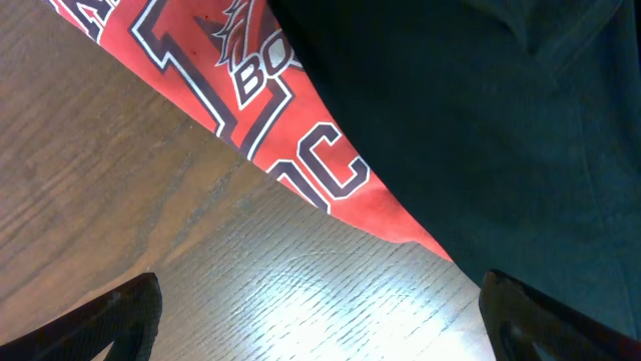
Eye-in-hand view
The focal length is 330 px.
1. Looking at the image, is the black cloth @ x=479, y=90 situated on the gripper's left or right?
Right.
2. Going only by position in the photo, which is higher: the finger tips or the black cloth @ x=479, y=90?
The black cloth @ x=479, y=90.
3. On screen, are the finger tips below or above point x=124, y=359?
Above.
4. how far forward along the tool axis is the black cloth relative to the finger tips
0.132 m.
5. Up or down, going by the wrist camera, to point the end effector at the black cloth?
Up.
